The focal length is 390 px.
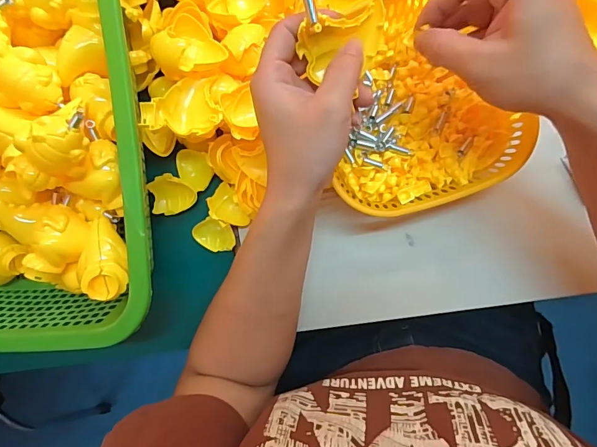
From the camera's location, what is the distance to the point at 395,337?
1.309 feet

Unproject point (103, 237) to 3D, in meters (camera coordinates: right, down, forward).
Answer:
(-0.167, 0.012, 0.327)

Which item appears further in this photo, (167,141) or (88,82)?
(167,141)

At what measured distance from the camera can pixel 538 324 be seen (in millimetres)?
488

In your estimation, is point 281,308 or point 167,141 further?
point 167,141

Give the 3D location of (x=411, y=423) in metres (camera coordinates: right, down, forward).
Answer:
(0.082, 0.146, 0.291)

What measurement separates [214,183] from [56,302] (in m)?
0.193

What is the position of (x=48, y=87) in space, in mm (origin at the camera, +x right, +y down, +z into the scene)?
(-203, -111, 308)

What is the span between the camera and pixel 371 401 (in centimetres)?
31.4

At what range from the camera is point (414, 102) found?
1.126 ft

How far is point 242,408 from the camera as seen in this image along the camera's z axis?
1.044 ft

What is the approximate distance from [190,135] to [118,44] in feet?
0.285

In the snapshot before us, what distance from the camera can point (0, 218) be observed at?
342 mm

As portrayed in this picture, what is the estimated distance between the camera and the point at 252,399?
0.335 m

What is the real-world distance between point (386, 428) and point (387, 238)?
0.169 metres

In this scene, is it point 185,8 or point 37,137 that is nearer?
point 37,137

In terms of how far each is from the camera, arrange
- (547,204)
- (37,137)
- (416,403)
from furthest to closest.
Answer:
1. (547,204)
2. (416,403)
3. (37,137)

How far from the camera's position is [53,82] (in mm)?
312

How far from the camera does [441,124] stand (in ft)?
1.104

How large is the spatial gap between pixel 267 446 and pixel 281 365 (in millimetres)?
111

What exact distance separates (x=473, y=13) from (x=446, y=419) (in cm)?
28.7

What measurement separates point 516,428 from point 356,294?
0.168 m

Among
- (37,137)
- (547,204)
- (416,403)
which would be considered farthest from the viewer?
(547,204)
